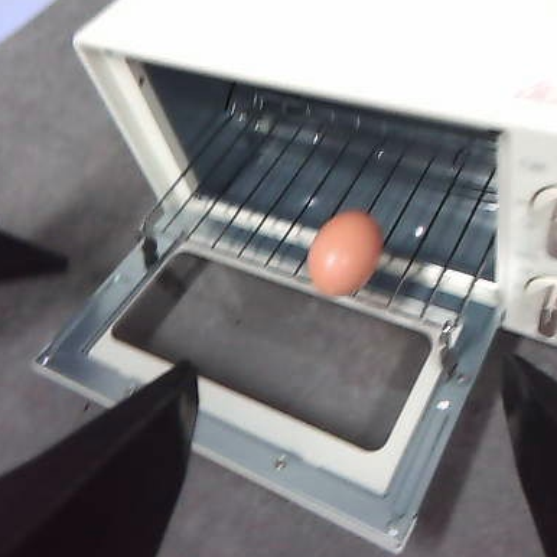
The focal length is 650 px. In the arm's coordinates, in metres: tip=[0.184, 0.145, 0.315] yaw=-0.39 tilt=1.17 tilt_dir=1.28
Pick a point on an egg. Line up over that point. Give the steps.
Egg: at (345, 251)
Spot straight below the gripper: below the image
Offset right in the image ≈ -0.043 m
Offset up in the image ≈ 0.208 m
Image right, in the arm's axes = (cos(yaw), sin(yaw)) = (cos(-0.39), sin(-0.39)) = (0.925, -0.380)
Image up, in the arm's axes = (-sin(yaw), cos(yaw)) = (0.380, 0.925)
Move = offset right × image right + offset up × image up = -0.043 × (0.925, -0.380) + 0.208 × (0.380, 0.925) = (0.039, 0.209) m
New position = tip + move = (0.184, 0.145) + (0.039, 0.209) = (0.223, 0.354) m
Length of the move = √(0.039² + 0.209²) = 0.213 m
Already lined up (within 0.02 m)? 0.213 ≥ 0.02, so no
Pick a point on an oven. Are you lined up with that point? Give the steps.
Oven: at (453, 9)
Spot straight below the gripper: below the image
Offset right in the image ≈ 0.043 m
Offset up in the image ≈ 0.291 m
Image right, in the arm's axes = (cos(yaw), sin(yaw)) = (cos(-0.39), sin(-0.39)) = (0.925, -0.380)
Image up, in the arm's axes = (-sin(yaw), cos(yaw)) = (0.380, 0.925)
Move = offset right × image right + offset up × image up = 0.043 × (0.925, -0.380) + 0.291 × (0.380, 0.925) = (0.150, 0.253) m
New position = tip + move = (0.184, 0.145) + (0.150, 0.253) = (0.334, 0.398) m
Length of the move = √(0.150² + 0.253²) = 0.294 m
Lined up (within 0.02 m)? 0.294 ≥ 0.02, so no
